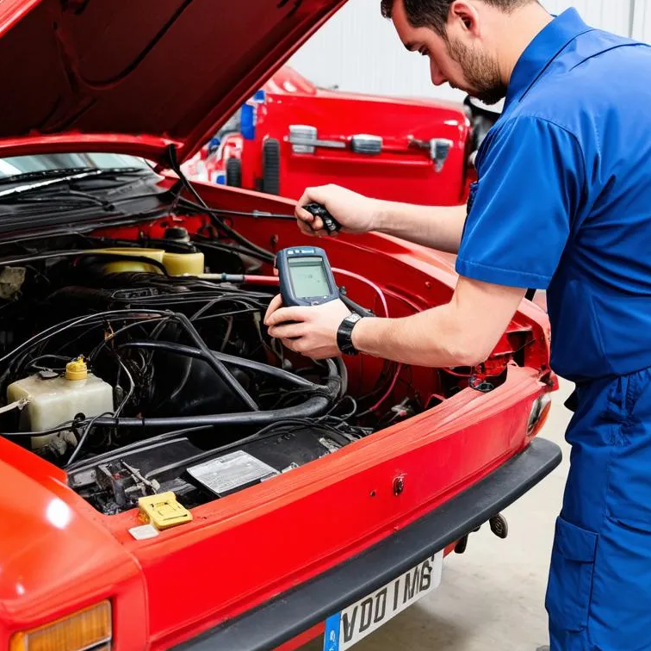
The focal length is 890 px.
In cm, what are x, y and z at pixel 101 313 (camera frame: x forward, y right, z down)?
(208, -53, -3)

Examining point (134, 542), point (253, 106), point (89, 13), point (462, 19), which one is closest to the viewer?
point (134, 542)

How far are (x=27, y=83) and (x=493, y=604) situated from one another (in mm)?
1978

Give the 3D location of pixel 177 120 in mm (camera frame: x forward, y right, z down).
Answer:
(2747, -457, -632)

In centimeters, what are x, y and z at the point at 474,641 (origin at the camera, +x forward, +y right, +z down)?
(250, 42, 89)

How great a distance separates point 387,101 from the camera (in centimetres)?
504

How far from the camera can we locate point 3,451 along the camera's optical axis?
1.44 meters

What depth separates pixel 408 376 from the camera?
8.03 ft

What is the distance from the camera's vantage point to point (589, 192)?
149 centimetres

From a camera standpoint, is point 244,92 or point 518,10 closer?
point 518,10

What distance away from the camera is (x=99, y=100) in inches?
97.5

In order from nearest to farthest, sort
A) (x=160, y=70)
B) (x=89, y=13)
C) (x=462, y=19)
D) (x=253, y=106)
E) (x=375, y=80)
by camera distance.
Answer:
(x=462, y=19) → (x=89, y=13) → (x=160, y=70) → (x=253, y=106) → (x=375, y=80)

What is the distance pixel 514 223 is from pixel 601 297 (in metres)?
0.25

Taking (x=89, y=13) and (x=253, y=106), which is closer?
(x=89, y=13)

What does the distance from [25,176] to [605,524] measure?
1859mm

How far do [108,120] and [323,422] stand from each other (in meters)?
1.17

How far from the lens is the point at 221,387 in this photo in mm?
2051

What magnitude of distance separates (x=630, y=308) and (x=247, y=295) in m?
1.05

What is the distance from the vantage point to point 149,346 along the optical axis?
202 cm

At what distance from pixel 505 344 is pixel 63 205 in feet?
4.20

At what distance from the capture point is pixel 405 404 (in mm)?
2302

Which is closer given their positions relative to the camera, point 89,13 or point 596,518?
point 596,518

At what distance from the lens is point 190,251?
2.72 meters
